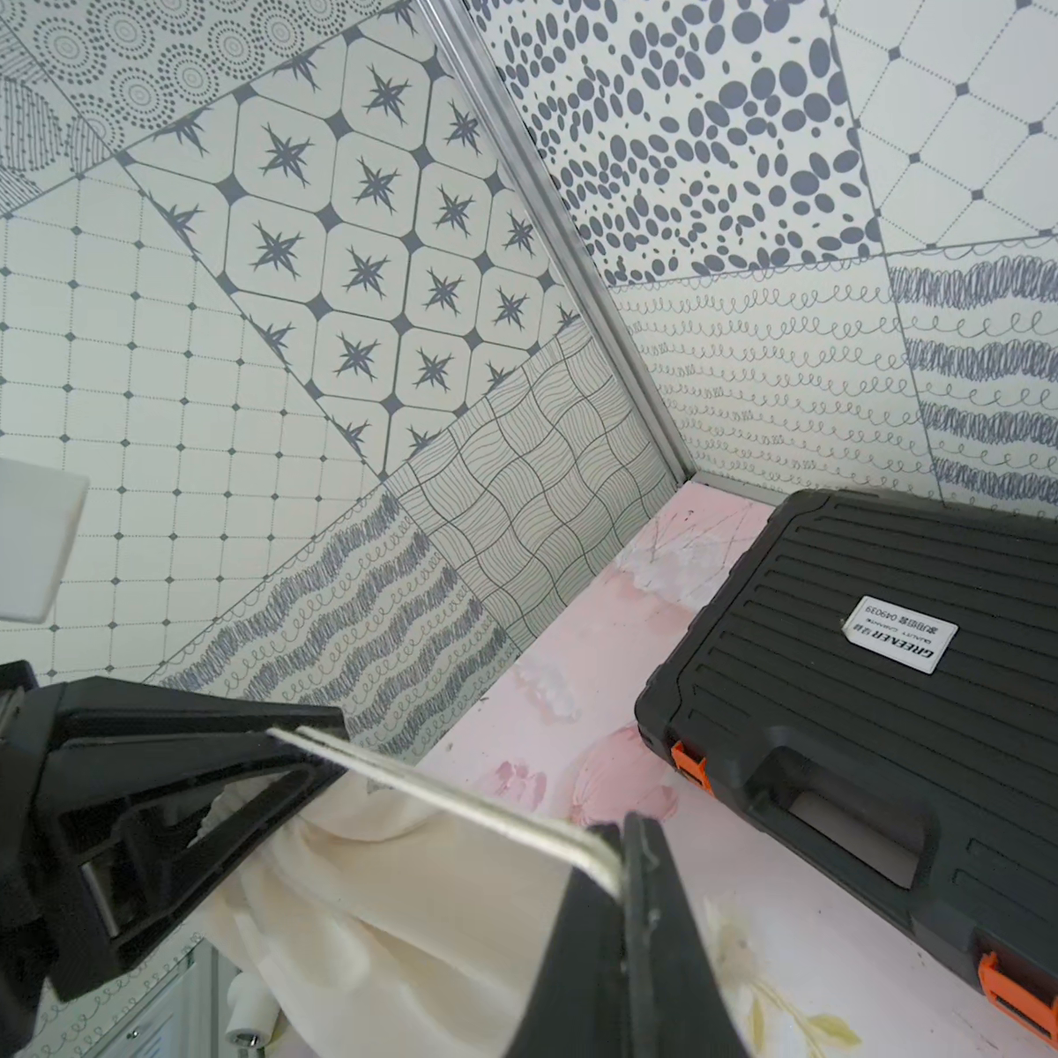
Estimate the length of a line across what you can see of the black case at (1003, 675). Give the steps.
True size ≈ 27.9 cm
Endpoints: (938, 959), (1039, 519)
Size in the image = √((1039 − 938)² + (959 − 519)²) = 451 px
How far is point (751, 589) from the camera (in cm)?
52.4
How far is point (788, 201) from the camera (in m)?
0.461
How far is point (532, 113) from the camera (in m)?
0.624
